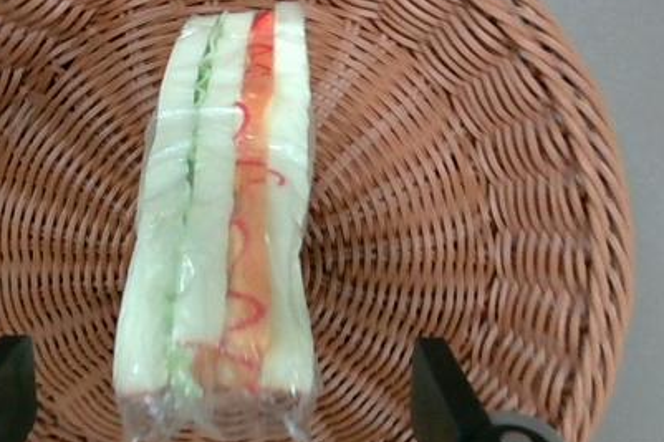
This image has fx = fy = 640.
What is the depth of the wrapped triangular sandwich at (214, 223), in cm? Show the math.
True size ≈ 4.7 cm
Endpoints: (137, 225), (305, 222)
Apparent size = √((305 − 137)² + (225 − 222)²) = 168 px
Distance from the camera = focal length × true size / apparent size = 640 × 4.7 / 168 = 17.9 cm
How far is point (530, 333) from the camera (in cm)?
24.9
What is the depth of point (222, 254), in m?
0.169
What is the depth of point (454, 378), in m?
0.126
